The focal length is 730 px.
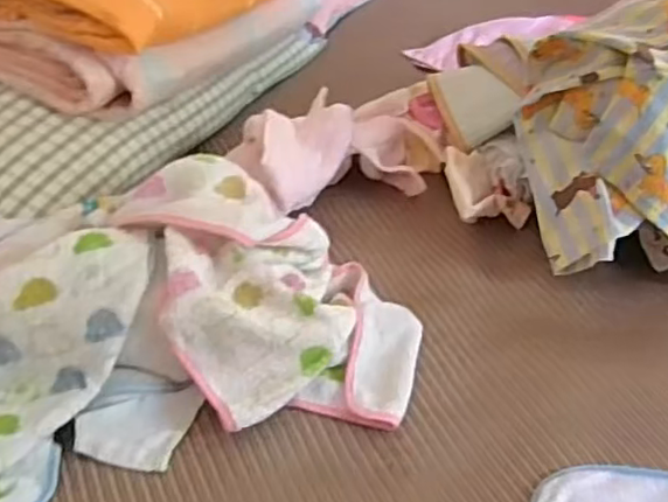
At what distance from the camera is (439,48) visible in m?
1.217

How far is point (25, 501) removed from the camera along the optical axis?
2.012ft

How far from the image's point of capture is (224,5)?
3.181 ft

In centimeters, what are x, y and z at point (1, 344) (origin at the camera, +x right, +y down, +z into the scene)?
(-25.4, 7.2, 66.2)

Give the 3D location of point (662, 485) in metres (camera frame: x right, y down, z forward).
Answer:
(0.257, 0.184, 0.545)

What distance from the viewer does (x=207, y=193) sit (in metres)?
0.746

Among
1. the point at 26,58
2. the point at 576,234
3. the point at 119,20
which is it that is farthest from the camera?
the point at 26,58

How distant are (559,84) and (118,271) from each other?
0.458 metres

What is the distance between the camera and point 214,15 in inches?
37.38

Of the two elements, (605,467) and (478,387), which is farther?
(478,387)

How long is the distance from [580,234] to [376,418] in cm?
27.2

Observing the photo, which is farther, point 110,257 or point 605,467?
point 110,257

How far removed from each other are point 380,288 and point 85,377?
0.275m

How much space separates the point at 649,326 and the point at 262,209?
1.307 feet

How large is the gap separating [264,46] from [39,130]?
0.355 meters

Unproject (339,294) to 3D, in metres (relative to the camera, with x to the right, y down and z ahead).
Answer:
(0.010, 0.041, 0.724)

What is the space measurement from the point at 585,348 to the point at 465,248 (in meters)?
0.198

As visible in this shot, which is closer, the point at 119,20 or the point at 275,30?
the point at 119,20

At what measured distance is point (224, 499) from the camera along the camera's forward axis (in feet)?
1.973

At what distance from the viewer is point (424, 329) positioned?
0.719 m

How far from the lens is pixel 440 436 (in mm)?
626

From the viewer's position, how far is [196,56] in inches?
36.89

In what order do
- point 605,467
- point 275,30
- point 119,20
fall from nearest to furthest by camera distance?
point 605,467 < point 119,20 < point 275,30
